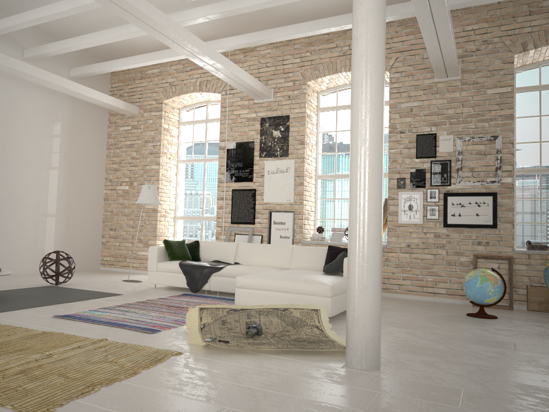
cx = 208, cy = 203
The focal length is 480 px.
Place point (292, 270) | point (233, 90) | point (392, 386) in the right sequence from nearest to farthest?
point (392, 386), point (292, 270), point (233, 90)

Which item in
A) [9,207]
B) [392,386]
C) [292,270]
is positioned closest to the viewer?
[392,386]

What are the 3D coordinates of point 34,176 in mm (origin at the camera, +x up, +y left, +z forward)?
(522, 3396, 9325)

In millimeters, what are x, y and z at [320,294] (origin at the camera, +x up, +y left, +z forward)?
(-970, -1194, 5084)

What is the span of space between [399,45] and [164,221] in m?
5.68

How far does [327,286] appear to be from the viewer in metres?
5.06

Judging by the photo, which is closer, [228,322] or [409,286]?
[228,322]

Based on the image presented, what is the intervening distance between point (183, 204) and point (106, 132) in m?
2.46

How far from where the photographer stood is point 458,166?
24.1 feet

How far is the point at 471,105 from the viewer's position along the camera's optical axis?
289 inches

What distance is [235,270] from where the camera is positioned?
6.83m

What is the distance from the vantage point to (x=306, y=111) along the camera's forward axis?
28.5ft

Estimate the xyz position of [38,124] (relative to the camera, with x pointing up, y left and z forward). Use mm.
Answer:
(1562, 3343, 9412)

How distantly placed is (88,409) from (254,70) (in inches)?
312

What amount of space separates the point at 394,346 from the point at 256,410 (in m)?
2.13

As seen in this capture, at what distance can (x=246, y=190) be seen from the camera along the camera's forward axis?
9.15m

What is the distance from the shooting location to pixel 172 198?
1066 cm

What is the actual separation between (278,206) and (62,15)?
15.8 ft

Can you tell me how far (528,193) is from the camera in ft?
24.5

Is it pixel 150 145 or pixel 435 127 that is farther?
pixel 150 145

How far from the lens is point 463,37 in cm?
746

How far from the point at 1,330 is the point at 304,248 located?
14.6 feet
